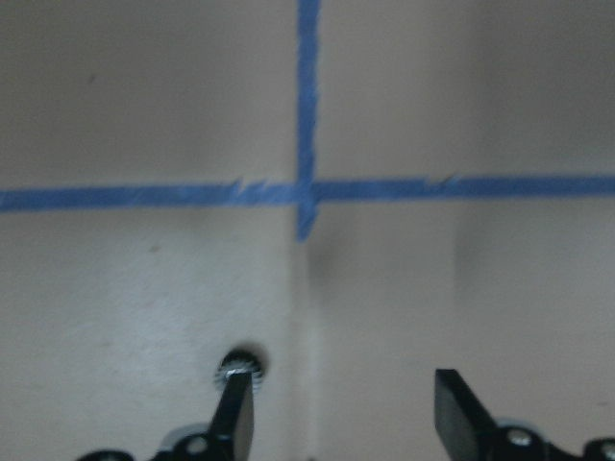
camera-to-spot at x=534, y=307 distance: 218 mm
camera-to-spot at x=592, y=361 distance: 224 mm
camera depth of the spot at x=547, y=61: 197 mm
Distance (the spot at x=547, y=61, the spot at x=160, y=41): 169 mm
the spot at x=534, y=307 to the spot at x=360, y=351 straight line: 87 mm
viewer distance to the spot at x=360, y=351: 220 mm
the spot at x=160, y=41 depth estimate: 193 mm
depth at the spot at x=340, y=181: 205 mm
